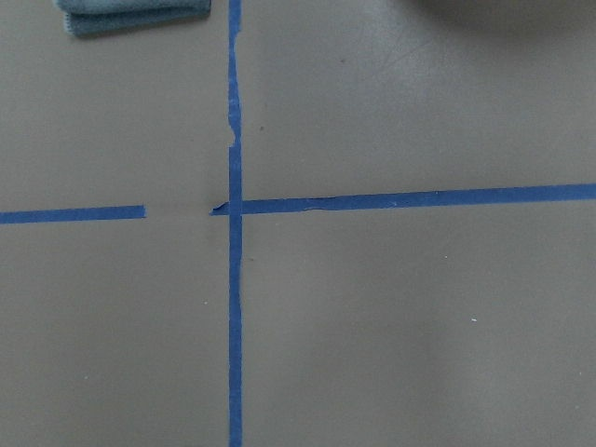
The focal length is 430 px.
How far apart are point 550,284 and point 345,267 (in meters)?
0.128

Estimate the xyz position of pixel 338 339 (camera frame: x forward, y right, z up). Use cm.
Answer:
(29.2, 2.7, -8.0)

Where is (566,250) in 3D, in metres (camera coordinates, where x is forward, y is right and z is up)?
(0.269, 0.167, -0.017)

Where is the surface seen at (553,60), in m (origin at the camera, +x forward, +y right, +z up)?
(0.278, 0.165, 0.104)

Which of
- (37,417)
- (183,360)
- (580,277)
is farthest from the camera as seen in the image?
(37,417)

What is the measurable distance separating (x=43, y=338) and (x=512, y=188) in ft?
1.186

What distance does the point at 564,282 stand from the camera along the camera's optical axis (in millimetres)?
268

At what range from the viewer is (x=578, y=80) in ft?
0.898

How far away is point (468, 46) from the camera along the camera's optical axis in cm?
28.8

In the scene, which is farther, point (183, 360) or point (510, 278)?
point (183, 360)

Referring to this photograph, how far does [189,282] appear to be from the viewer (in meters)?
0.315

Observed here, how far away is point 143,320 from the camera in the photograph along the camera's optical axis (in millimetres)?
321

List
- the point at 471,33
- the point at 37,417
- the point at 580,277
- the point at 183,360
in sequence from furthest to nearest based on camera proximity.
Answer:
the point at 37,417, the point at 183,360, the point at 471,33, the point at 580,277

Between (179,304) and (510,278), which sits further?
(179,304)

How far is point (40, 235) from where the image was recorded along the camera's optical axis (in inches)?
13.54

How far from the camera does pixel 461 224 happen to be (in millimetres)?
282

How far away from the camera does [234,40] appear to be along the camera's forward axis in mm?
321

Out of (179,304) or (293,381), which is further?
(179,304)

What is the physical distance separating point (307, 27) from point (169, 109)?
0.391 feet

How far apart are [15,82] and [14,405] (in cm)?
26.3

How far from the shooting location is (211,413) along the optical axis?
1.001 ft

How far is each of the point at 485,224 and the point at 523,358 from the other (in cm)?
8.6

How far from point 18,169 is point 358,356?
0.307m
